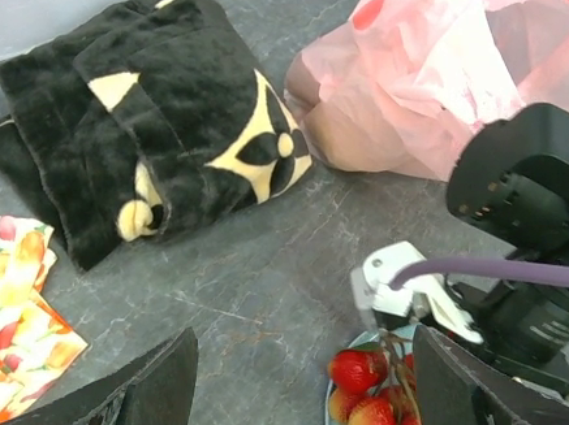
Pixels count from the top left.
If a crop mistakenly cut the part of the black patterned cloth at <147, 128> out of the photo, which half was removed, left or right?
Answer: Left
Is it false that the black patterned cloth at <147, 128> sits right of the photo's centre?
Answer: Yes
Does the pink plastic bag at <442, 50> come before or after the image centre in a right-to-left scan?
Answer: Before
